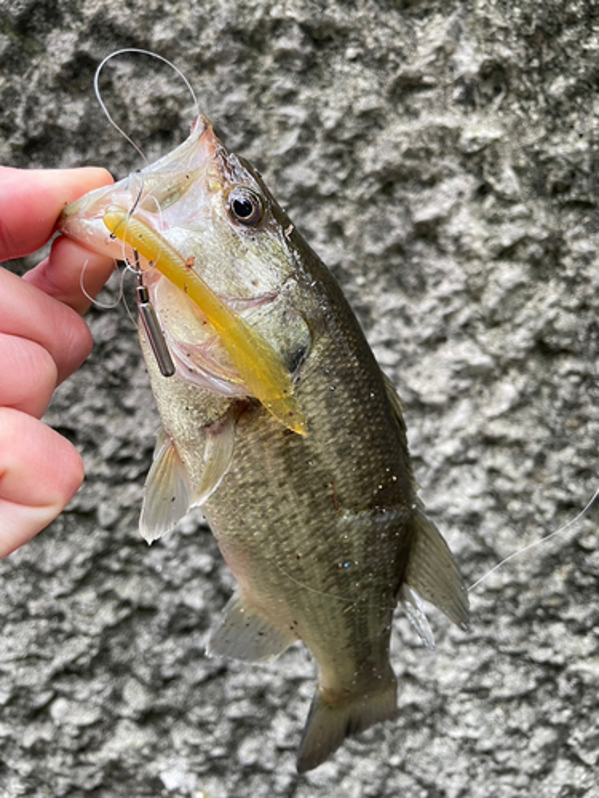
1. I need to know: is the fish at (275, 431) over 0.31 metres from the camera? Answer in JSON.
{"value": false}
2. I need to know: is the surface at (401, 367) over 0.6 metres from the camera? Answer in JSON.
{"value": false}
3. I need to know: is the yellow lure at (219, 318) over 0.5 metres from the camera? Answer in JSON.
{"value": false}
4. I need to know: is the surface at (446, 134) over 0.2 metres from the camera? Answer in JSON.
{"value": true}
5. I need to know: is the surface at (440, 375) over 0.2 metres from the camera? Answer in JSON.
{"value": true}
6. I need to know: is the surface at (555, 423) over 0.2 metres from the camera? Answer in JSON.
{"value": true}
